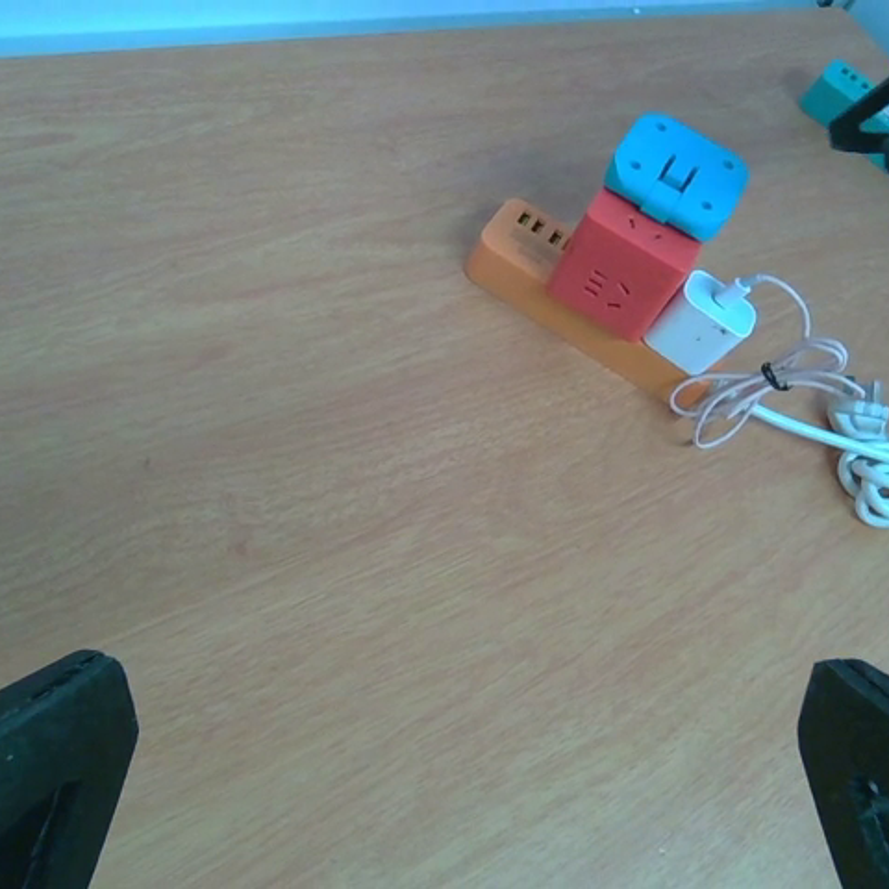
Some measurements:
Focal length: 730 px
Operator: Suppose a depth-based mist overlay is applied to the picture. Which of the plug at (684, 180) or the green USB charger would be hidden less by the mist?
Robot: the plug
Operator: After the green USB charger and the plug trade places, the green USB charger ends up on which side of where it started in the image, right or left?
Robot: left
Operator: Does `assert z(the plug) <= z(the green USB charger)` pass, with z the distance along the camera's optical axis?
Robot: yes
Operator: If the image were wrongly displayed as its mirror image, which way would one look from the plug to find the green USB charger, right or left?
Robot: left
